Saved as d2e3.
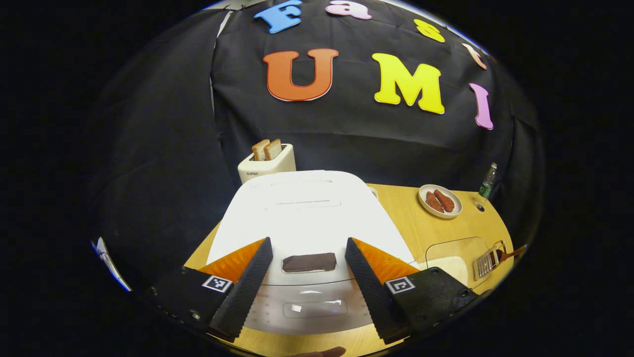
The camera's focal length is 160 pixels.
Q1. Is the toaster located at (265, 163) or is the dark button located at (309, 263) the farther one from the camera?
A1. The toaster.

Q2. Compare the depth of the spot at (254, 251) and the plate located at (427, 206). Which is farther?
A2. The plate located at (427, 206).

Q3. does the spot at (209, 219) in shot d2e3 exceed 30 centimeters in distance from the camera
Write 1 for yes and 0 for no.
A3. 1

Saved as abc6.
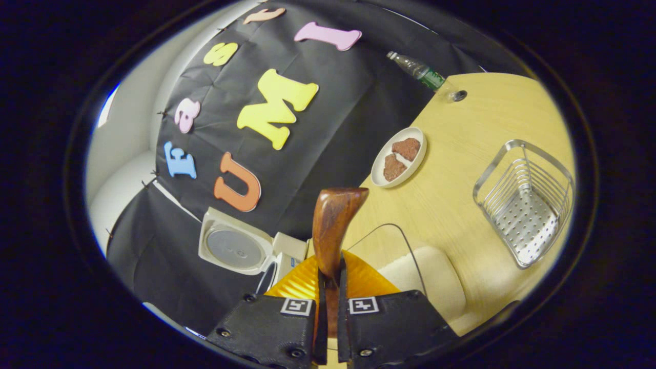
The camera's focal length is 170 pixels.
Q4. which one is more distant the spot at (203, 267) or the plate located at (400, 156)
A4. The spot at (203, 267).

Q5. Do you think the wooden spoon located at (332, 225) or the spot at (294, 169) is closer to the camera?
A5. The wooden spoon located at (332, 225).

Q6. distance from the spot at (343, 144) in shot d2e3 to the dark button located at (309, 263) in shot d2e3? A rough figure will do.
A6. Approx. 58 centimeters.

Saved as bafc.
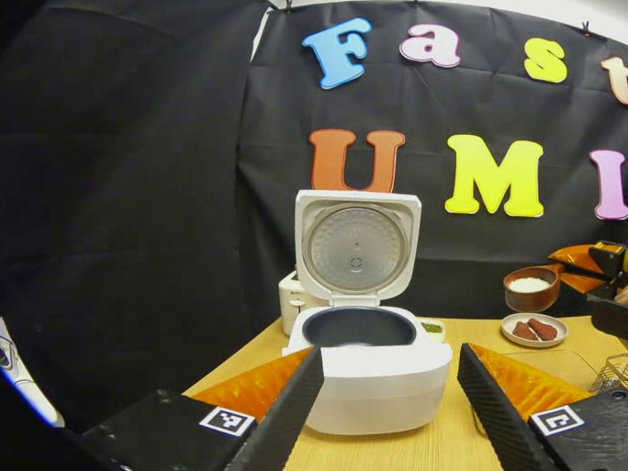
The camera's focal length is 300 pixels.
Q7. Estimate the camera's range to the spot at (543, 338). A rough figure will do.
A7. Approx. 53 centimeters.

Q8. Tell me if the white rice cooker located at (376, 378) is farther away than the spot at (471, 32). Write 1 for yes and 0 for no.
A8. 0

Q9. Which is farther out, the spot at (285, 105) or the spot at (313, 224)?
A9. The spot at (285, 105).

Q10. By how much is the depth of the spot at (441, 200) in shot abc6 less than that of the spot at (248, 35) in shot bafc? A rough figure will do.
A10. 64 centimeters.

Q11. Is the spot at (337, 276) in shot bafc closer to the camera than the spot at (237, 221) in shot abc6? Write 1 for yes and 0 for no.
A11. 0

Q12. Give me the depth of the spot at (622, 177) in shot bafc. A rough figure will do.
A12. Approx. 59 centimeters.

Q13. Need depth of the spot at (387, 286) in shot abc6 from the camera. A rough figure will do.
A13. Approx. 8 centimeters.

